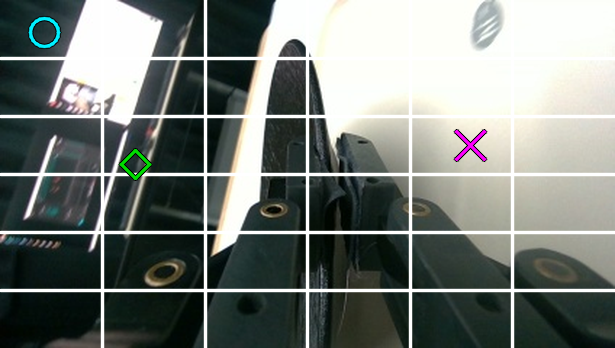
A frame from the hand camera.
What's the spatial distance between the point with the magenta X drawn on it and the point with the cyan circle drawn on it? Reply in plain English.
~1.84 m
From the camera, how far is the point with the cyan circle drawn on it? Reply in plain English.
That's 1.37 m.
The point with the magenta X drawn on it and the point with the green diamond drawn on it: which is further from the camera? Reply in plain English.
The point with the green diamond drawn on it is further.
